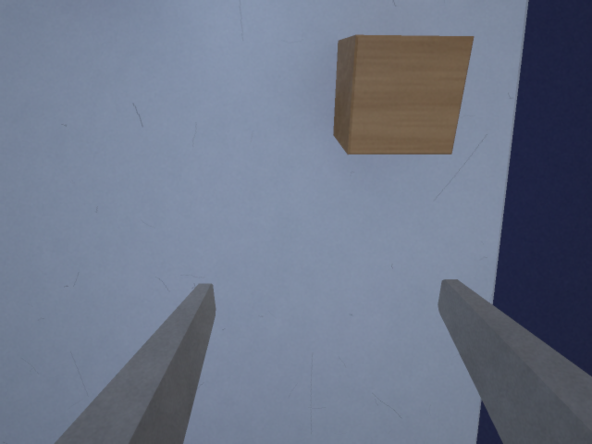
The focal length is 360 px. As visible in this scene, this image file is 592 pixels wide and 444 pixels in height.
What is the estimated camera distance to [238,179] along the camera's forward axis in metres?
0.134

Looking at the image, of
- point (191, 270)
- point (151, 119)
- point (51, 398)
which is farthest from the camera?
point (51, 398)

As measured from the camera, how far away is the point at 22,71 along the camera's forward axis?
115mm

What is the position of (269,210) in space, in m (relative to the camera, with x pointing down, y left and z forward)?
(-0.004, 0.010, 0.139)

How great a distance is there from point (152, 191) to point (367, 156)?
8.1cm

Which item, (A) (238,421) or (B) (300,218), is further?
(A) (238,421)

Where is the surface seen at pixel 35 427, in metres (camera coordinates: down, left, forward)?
(0.105, 0.132, 0.182)

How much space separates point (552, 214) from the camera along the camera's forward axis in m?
1.081

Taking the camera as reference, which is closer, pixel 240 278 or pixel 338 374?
pixel 240 278

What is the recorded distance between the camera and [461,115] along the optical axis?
12.8 centimetres

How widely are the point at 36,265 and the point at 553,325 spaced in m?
1.545

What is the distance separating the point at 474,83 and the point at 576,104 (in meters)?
1.102

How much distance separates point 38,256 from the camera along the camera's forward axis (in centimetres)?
14.3

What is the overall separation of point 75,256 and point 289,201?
8.8 centimetres

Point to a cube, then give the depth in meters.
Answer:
(400,92), 0.095 meters

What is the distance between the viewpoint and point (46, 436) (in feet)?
0.608

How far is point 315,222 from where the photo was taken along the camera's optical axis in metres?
0.142

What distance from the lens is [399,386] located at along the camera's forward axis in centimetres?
18.2
